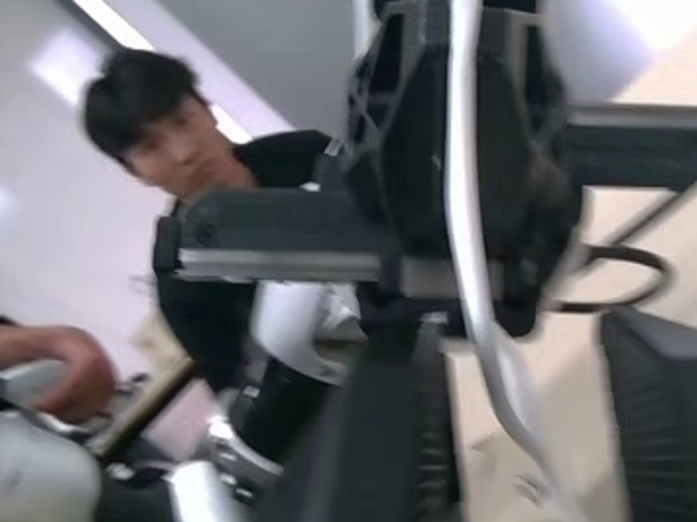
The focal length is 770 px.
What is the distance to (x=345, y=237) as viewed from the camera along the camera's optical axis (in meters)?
0.16

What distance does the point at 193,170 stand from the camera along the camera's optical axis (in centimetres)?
113.1

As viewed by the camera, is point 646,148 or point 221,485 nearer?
point 646,148

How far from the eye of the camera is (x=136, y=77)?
1.10 meters

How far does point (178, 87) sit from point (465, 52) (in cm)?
106.0

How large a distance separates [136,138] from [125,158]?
0.04m

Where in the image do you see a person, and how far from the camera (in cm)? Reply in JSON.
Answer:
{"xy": [188, 129], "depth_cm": 112.3}

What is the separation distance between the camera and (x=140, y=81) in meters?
1.09

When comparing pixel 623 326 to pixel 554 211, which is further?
pixel 554 211

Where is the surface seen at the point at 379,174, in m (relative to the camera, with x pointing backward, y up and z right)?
(-0.128, 0.014, 0.005)

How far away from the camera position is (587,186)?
0.552 ft

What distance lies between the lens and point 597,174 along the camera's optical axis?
0.17 meters

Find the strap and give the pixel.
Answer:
[471,170]

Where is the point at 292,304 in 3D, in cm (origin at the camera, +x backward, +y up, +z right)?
(-30.4, -1.7, -2.1)

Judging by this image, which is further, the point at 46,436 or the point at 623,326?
the point at 46,436

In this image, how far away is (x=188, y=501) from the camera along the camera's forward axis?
34.7 centimetres

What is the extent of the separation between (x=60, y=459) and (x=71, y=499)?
0.02m

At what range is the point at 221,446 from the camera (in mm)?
343

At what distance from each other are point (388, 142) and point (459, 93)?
0.02m
